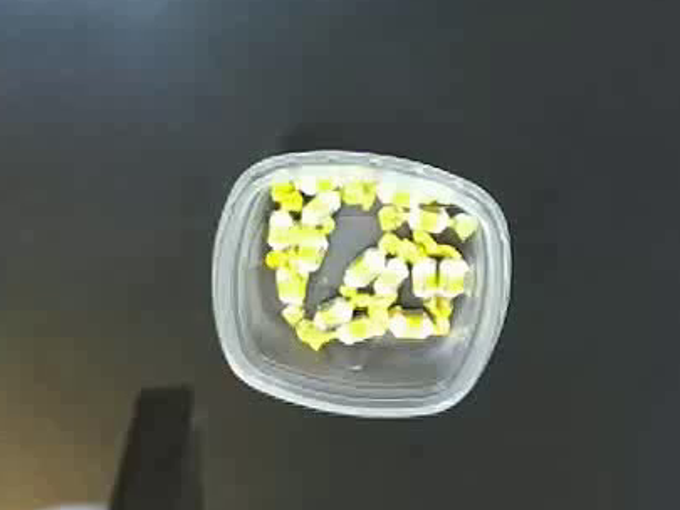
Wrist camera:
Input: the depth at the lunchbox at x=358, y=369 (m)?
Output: 0.802 m
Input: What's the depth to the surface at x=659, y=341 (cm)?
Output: 78.4 cm
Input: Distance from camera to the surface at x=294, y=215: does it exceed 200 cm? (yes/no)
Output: no
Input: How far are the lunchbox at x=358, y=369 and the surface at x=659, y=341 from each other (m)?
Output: 0.192 m
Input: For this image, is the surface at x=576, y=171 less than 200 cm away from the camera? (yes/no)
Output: yes
